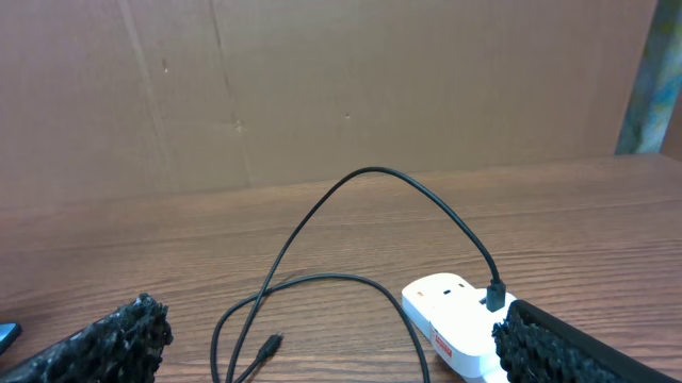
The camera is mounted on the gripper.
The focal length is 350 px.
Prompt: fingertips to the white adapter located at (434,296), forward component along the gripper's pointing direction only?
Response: 17.2 cm.

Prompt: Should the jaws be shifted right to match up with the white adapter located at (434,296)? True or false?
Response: True.

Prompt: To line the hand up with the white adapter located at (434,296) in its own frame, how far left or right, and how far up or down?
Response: 8.6 cm to the right, 14.5 cm down.

